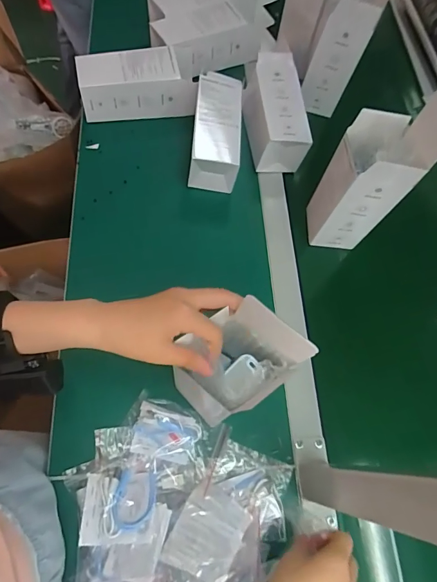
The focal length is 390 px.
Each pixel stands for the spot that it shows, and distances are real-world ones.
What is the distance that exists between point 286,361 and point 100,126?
0.53 metres

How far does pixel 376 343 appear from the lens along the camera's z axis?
69.4 cm

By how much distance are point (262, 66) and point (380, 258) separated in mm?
389

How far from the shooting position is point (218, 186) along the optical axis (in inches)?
24.58

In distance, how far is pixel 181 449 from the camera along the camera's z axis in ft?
1.54

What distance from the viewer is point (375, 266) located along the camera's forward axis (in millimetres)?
677

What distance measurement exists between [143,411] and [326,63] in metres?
0.62

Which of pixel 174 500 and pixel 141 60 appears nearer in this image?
pixel 174 500

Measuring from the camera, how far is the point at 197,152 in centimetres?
56.5

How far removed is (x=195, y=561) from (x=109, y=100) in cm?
64.8

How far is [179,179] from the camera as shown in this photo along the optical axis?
63.0cm

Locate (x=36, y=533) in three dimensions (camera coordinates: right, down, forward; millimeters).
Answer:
(-173, 230, 361)

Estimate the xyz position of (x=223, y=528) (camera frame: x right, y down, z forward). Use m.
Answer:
(0.004, 0.255, 0.419)

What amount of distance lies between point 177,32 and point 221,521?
0.74 m

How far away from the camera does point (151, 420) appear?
477mm

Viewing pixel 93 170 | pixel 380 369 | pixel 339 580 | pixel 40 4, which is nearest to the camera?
pixel 339 580

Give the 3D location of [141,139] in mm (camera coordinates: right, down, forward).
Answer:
(-131, -258, 657)

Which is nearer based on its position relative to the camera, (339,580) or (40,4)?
(339,580)

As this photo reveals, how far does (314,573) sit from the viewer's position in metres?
0.34

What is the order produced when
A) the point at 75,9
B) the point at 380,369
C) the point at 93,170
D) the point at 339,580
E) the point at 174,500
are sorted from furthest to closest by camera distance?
the point at 75,9
the point at 380,369
the point at 93,170
the point at 174,500
the point at 339,580

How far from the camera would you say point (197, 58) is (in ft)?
2.28

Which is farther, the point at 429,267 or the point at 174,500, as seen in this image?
the point at 429,267

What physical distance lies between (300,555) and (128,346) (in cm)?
25.3
